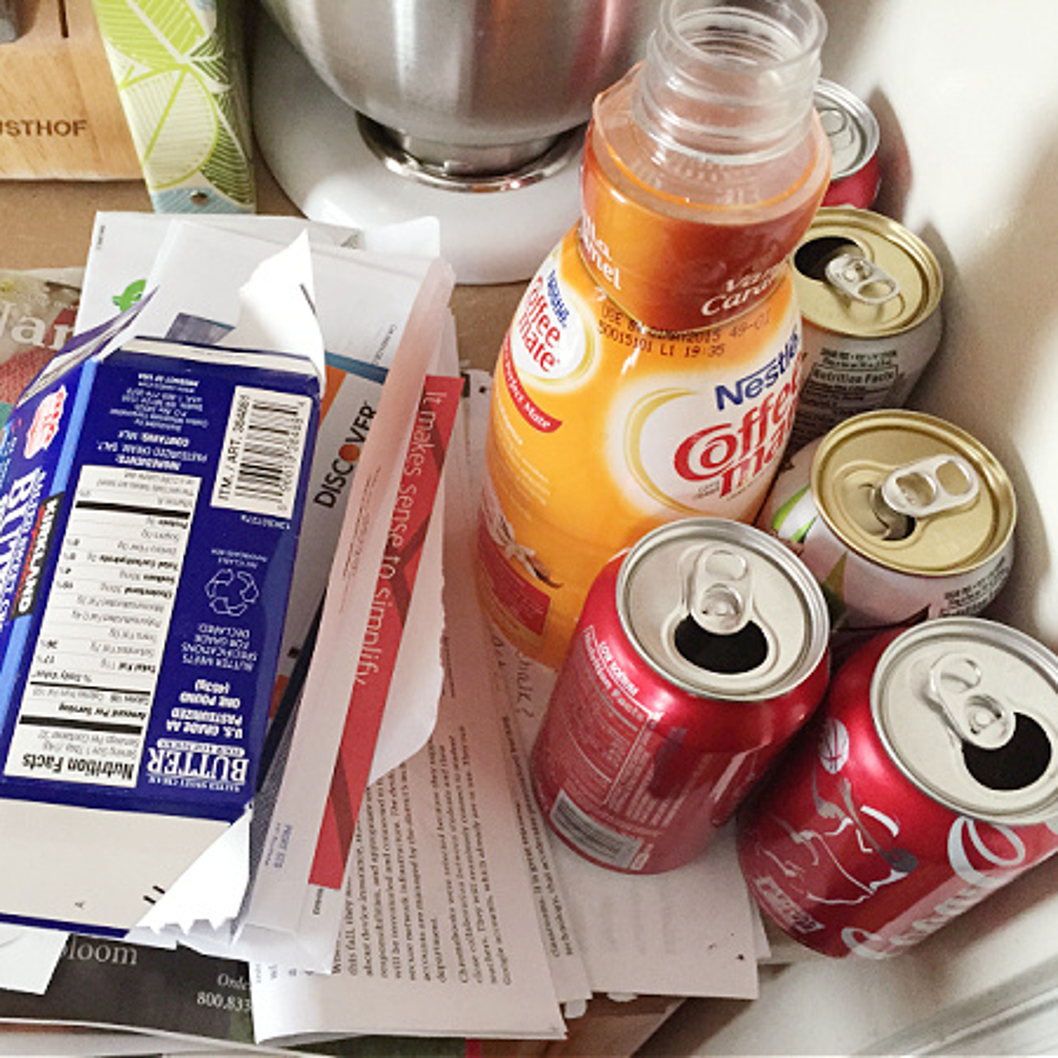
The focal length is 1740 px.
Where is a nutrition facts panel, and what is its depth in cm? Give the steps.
Position in the image: (104, 628)
Endpoints: (64, 779), (146, 471)
Size in pixels = sqrt((146 - 64)^2 + (779 - 471)^2) = 319 px
Actual size: about 9.2 cm
Depth = focal length * actual size / size in pixels = 1740 * 9.2 / 319 = 50.2 cm
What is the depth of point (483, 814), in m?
0.589
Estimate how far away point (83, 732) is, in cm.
48.9
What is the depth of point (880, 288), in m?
0.554
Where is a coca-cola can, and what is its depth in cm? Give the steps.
Position in the image: (678, 692)
Endpoints: (588, 856), (762, 537)
Size in pixels = sqrt((762 - 588)^2 + (856 - 537)^2) = 363 px
Actual size: about 10.5 cm
Depth = focal length * actual size / size in pixels = 1740 * 10.5 / 363 = 50.3 cm
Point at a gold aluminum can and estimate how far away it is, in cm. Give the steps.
Position in the image: (861, 318)
Endpoints: (821, 436), (880, 215)
Size in pixels = sqrt((880 - 821)^2 + (436 - 215)^2) = 229 px
Actual size: about 7.3 cm
Depth = focal length * actual size / size in pixels = 1740 * 7.3 / 229 = 55.5 cm
